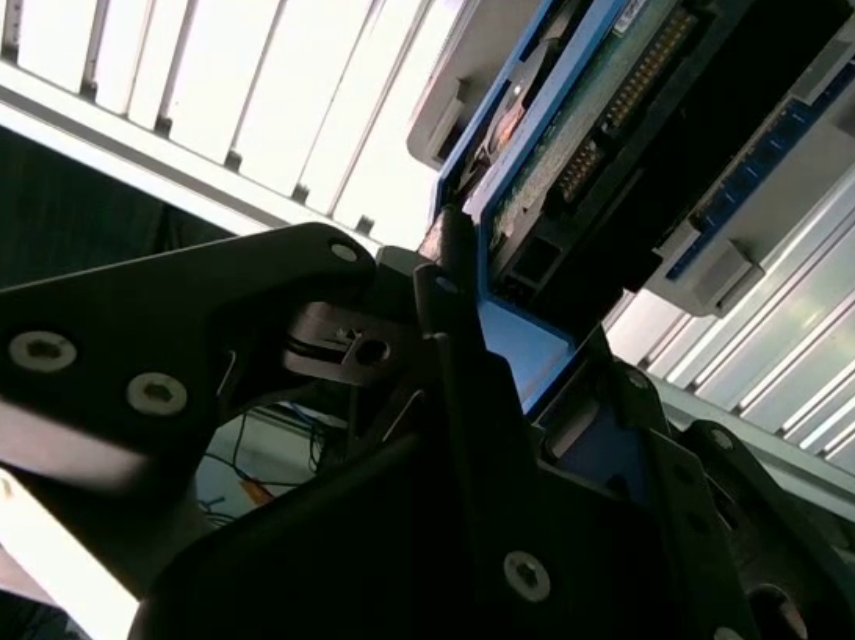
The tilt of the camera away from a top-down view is 33 degrees.
